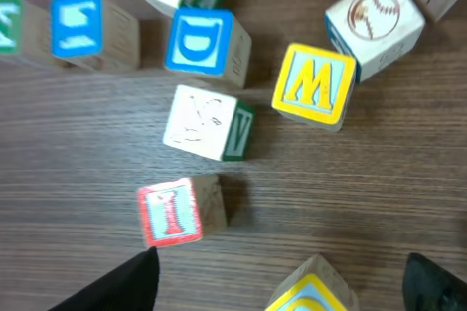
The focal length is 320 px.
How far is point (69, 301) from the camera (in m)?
0.064
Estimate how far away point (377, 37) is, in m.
0.135
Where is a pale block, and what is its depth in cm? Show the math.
Position in the image: (210, 122)
Edge pixels: (170, 114), (250, 135)
Size in the image = sqrt((250 - 170)^2 + (135 - 114)^2) = 83 px
True size ≈ 4.1 cm
Distance = focal length * true size / size in the image = 320 * 4.1 / 83 = 15.8 cm
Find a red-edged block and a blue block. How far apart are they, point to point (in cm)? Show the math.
Red-edged block: pixel (181, 207), depth ≈ 14.9 cm
Blue block: pixel (201, 26), depth ≈ 14.9 cm
Difference across the image ≈ 8.4 cm
Depth difference = 14.9 - 14.9 = 0.0 cm
Total distance = sqrt(difference across the image^2 + depth difference^2) = sqrt(8.4^2 + 0.0^2) = 8.4 cm
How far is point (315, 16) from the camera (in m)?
0.171
